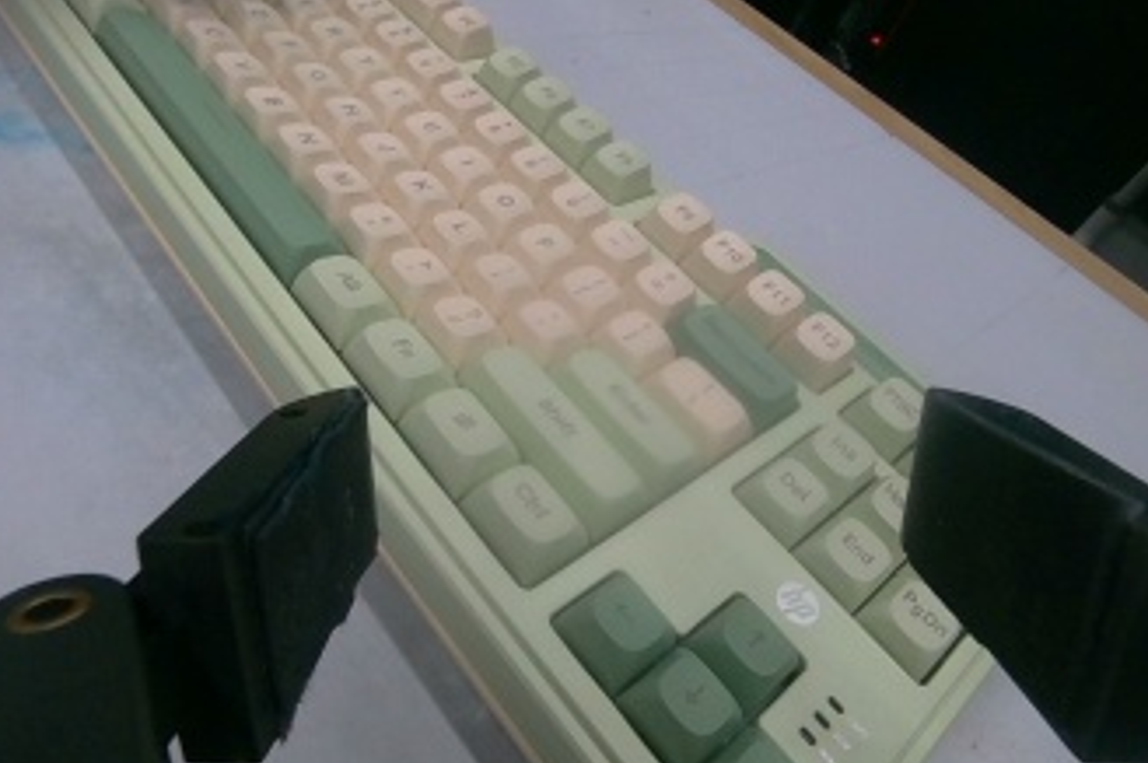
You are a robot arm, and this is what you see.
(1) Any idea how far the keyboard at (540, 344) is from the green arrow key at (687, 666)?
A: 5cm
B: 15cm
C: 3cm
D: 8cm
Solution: D
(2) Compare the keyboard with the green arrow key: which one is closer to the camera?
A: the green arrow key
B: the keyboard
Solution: A
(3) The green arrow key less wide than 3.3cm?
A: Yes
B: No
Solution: A
